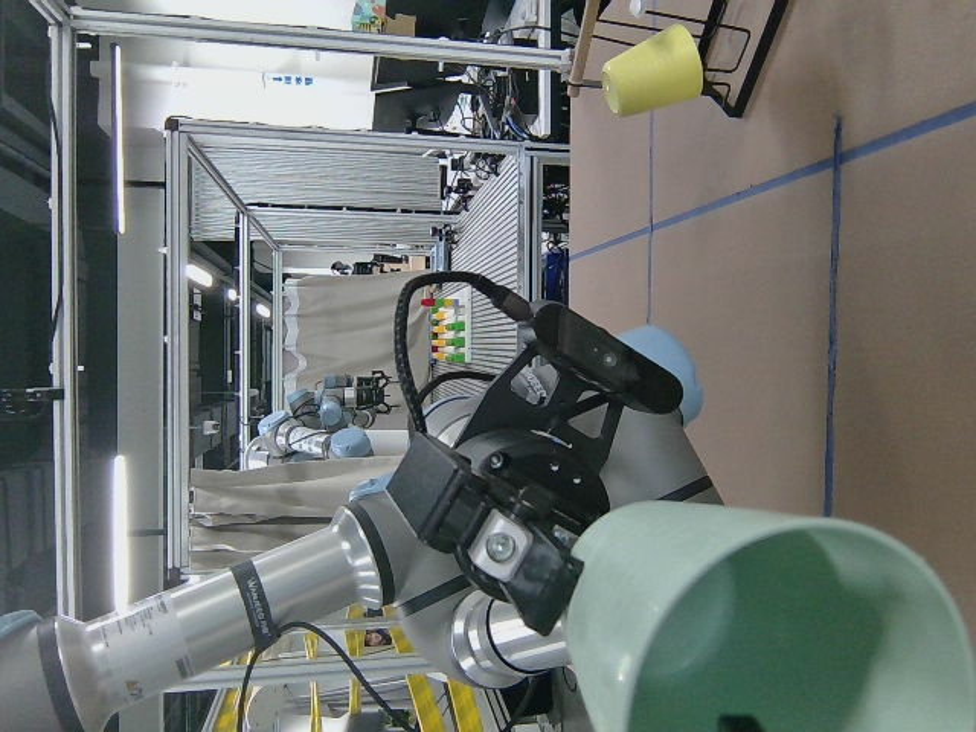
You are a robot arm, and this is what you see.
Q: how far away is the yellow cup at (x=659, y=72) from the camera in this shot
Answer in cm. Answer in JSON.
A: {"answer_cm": 70}
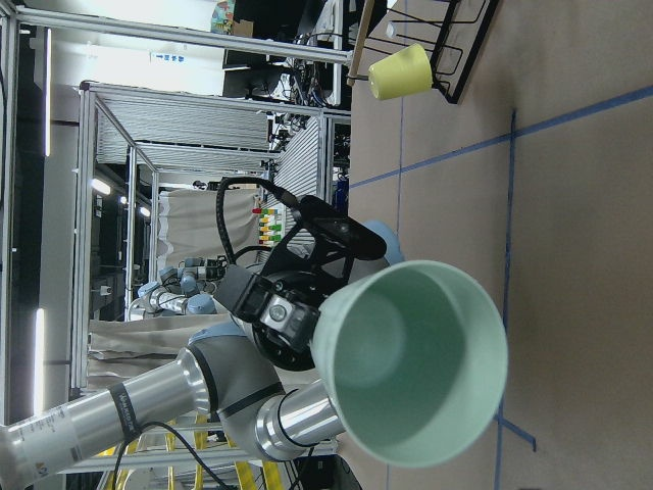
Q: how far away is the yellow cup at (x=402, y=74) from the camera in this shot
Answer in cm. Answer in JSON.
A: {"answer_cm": 73}
